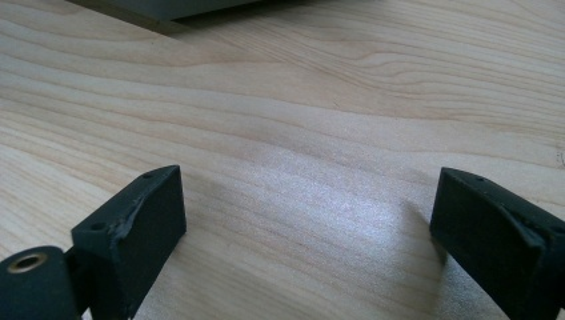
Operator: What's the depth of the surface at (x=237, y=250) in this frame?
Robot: ~62 mm.
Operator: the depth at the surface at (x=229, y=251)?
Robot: ~62 mm.
